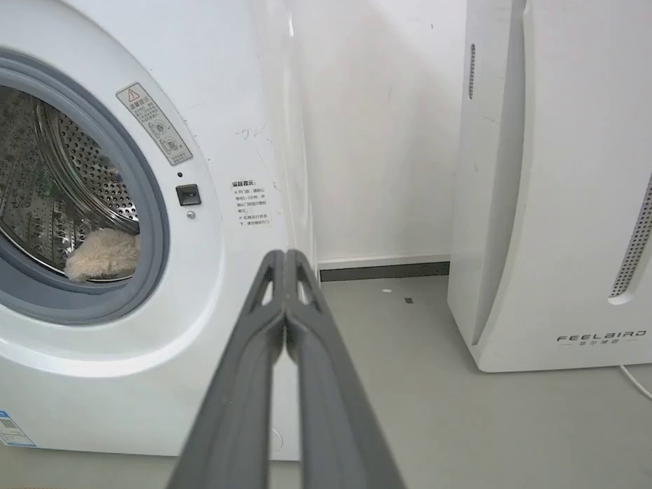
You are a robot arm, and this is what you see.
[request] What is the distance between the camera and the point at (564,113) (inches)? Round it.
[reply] I'd estimate 18 in.
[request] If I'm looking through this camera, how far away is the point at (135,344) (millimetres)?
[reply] I'd estimate 445 mm.
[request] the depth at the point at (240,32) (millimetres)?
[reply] I'd estimate 258 mm.
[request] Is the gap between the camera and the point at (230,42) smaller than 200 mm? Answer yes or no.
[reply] No.
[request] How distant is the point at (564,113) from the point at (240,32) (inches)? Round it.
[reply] Looks like 16 in.
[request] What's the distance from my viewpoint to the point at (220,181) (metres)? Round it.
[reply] I'd estimate 0.31 m.
